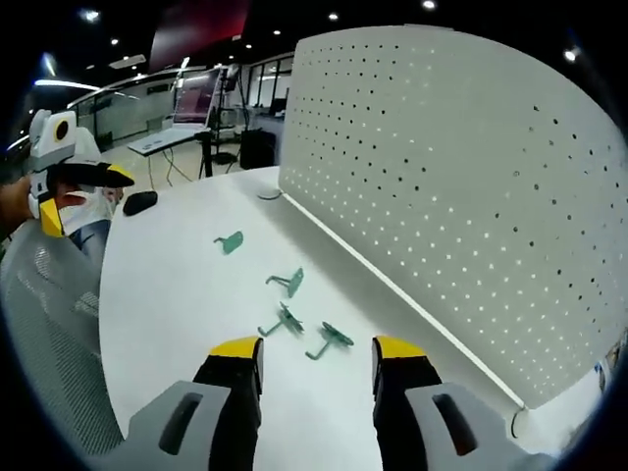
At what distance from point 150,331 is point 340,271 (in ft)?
0.929

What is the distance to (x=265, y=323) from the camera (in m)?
0.225

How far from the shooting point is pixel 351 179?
0.997 ft

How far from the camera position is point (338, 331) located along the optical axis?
211 millimetres

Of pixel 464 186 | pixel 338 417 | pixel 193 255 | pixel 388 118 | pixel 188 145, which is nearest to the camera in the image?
pixel 338 417

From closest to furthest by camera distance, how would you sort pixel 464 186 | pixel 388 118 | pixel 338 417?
pixel 338 417, pixel 464 186, pixel 388 118

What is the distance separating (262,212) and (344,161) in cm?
19.8

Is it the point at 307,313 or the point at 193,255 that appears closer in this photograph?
the point at 307,313

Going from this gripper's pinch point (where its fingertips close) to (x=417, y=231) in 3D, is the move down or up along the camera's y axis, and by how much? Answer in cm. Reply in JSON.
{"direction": "up", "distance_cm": 7.1}

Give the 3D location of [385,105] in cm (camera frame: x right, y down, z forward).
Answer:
(8.8, -17.7, 21.4)

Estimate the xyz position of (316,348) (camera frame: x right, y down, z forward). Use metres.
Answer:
(-0.001, 0.118, 0.211)

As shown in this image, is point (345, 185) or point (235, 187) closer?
point (345, 185)

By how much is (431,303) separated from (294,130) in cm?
39.2

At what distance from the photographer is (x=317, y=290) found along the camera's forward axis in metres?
0.278

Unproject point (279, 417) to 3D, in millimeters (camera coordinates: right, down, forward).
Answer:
(-36, 165, 142)

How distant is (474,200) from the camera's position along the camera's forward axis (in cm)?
17.1

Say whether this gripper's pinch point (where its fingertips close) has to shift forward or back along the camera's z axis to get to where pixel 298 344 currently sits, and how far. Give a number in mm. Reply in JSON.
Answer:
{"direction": "forward", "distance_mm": 83}

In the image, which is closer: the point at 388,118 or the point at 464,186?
the point at 464,186

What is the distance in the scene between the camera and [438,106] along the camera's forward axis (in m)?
0.163

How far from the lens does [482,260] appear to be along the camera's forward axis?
0.178m

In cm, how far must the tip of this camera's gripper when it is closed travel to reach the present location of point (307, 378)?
10.1

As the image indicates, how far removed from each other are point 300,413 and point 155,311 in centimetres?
21.1

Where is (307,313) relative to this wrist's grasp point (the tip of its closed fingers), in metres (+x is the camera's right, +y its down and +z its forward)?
(-0.023, 0.032, 0.119)

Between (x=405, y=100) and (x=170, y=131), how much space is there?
0.849 metres

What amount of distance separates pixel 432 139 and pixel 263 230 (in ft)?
0.993

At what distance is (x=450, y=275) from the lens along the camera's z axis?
0.217 metres

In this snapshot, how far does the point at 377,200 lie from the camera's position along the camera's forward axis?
278mm
